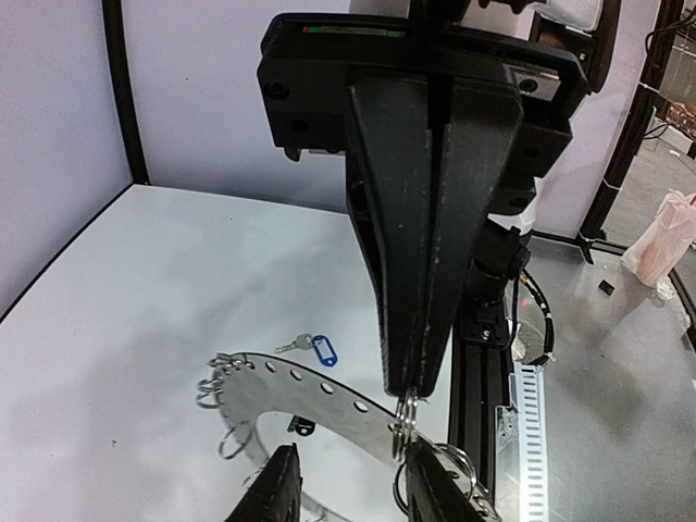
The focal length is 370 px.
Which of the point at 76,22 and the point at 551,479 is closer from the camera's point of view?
the point at 551,479

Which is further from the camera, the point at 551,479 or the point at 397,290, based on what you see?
the point at 551,479

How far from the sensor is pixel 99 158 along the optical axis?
65.9 centimetres

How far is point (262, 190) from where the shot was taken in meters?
0.781

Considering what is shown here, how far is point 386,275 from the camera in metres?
0.083

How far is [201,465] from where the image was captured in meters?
0.341

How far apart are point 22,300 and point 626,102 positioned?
3.648 ft

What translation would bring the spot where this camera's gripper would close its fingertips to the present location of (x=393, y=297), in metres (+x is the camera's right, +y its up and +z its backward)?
(0.009, 0.046, 0.010)

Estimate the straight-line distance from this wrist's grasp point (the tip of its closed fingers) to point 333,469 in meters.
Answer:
0.307

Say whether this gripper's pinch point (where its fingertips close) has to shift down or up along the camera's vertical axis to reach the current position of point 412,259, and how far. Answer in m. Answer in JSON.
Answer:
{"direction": "up", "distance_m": 0.055}

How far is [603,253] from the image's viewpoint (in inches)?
25.85

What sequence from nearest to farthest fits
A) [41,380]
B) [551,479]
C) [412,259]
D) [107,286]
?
1. [412,259]
2. [551,479]
3. [41,380]
4. [107,286]

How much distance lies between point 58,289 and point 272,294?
0.384 metres

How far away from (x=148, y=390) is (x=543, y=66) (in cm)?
48.3

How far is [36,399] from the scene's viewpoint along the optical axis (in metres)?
0.360

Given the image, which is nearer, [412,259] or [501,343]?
[412,259]

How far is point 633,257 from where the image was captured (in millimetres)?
614

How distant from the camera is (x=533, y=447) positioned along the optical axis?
1.203ft

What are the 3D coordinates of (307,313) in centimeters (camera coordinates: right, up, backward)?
(-4.9, -7.0, -51.2)

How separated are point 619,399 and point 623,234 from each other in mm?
440

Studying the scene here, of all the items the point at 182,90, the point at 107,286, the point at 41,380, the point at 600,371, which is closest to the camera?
the point at 41,380

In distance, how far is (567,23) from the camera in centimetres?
25.1

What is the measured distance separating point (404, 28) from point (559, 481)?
1.517 feet

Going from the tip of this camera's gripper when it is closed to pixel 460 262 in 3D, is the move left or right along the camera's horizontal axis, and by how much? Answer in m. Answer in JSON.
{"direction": "right", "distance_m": 0.024}

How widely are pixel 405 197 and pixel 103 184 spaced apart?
0.829 meters

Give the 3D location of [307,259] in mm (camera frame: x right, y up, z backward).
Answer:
(-57, 6, -598)

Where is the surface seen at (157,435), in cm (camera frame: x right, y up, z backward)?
(-21.2, -19.7, -36.0)
